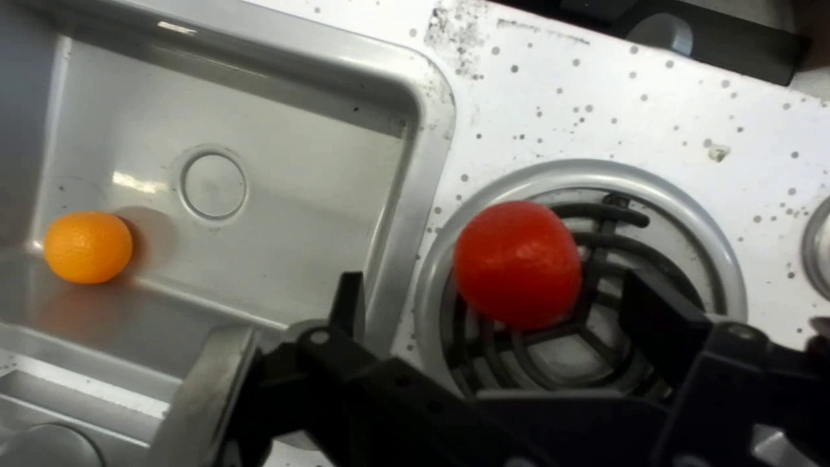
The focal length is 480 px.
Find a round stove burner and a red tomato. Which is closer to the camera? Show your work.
Round stove burner: at (638, 224), depth ≈ 19.1 cm
Red tomato: at (517, 255), depth ≈ 16.8 cm
Compare the depths: 16.8 < 19.1
Closer: red tomato
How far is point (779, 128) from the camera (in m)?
0.198
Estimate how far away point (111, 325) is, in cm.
25.5
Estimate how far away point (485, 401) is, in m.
0.095
